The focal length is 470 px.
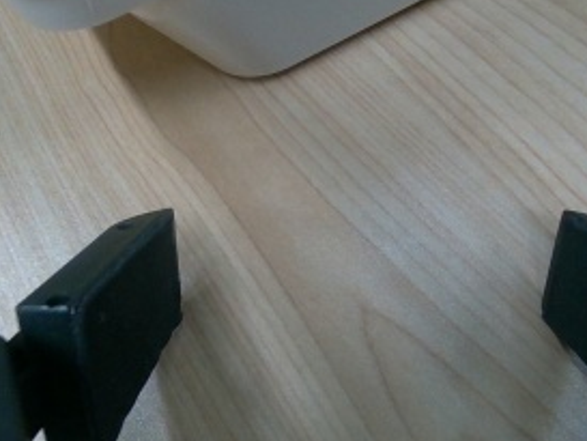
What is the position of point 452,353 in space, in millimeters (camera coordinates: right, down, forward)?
(33, 28, 95)

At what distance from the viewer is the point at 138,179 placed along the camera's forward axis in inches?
4.68

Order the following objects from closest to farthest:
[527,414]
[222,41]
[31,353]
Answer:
[31,353] → [527,414] → [222,41]

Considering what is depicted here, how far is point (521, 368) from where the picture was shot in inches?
3.67

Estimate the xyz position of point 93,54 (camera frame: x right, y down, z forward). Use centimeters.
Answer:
(-5.9, -4.9, 14.0)

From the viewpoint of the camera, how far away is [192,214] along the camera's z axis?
11.4 centimetres

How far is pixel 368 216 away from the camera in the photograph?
4.37 inches

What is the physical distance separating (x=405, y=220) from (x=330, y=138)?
30 mm

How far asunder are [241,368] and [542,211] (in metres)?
0.078

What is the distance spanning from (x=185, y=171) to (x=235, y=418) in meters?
0.060

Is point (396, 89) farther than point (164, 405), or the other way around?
point (396, 89)

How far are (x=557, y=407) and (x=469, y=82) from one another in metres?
0.085

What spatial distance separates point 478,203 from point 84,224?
0.311ft

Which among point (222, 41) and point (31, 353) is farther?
point (222, 41)

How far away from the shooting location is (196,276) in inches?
4.19

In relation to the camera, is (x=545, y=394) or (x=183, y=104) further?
(x=183, y=104)

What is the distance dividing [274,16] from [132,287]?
7.5cm

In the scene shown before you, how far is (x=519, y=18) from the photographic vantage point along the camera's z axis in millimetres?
139

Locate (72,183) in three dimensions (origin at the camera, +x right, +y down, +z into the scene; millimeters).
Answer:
(-55, -9, 120)

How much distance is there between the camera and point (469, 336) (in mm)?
97

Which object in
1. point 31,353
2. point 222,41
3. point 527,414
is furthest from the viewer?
point 222,41

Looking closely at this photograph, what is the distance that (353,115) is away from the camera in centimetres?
12.5

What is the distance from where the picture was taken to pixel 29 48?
14.3 centimetres
